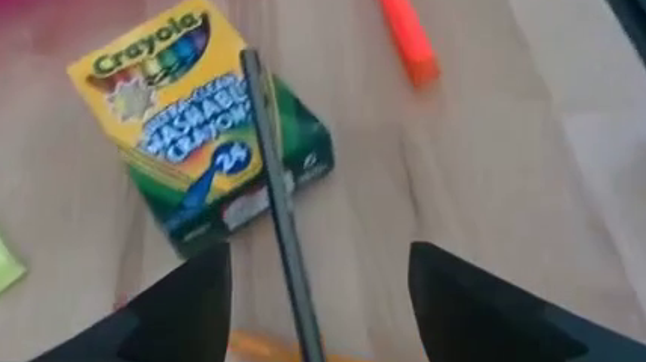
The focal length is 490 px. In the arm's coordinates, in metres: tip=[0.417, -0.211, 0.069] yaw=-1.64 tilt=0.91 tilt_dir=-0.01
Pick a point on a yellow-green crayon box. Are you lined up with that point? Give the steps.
Yellow-green crayon box: at (193, 101)
Going straight down, the gripper lands at: (324, 337)
Gap right in the image ≈ -0.047 m
Gap up in the image ≈ 0.091 m
Image right, in the arm's axes = (cos(yaw), sin(yaw)) = (cos(-1.64), sin(-1.64)) = (-0.069, -0.998)
Image up, in the arm's axes = (-sin(yaw), cos(yaw)) = (0.998, -0.069)
Move = gap right × image right + gap up × image up = -0.047 × (-0.069, -0.998) + 0.091 × (0.998, -0.069) = (0.094, 0.041) m
Target = tip + move = (0.417, -0.211) + (0.094, 0.041) = (0.511, -0.170) m
Length of the move = √(0.094² + 0.041²) = 0.103 m
Lined up (within 0.02 m)? 0.103 ≥ 0.02, so no
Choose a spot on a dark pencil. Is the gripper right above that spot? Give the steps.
Dark pencil: at (278, 192)
Going straight down, the gripper lands at: (324, 337)
Gap right in the image ≈ -0.013 m
Gap up in the image ≈ 0.047 m
Image right, in the arm's axes = (cos(yaw), sin(yaw)) = (cos(-1.64), sin(-1.64)) = (-0.069, -0.998)
Image up, in the arm's axes = (-sin(yaw), cos(yaw)) = (0.998, -0.069)
Move = gap right × image right + gap up × image up = -0.013 × (-0.069, -0.998) + 0.047 × (0.998, -0.069) = (0.048, 0.010) m
Target = tip + move = (0.417, -0.211) + (0.048, 0.010) = (0.465, -0.201) m
Length of the move = √(0.048² + 0.010²) = 0.049 m
Lined up (within 0.02 m)? 0.049 ≥ 0.02, so no
